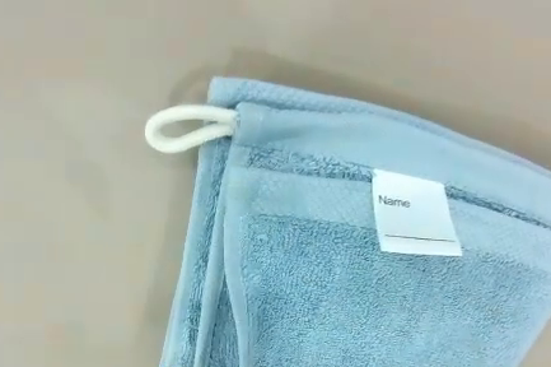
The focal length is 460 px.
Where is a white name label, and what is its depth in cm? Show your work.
Position in the image: (418, 209)
Endpoints: (416, 177), (416, 254)
Span in pixels = 254 - 177 = 77 px
True span ~ 3.0 cm
Distance = focal length * true span / span in pixels = 460 * 3.0 / 77 = 17.9 cm
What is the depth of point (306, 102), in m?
0.157
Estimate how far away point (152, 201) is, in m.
0.182
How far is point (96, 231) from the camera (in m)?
0.187
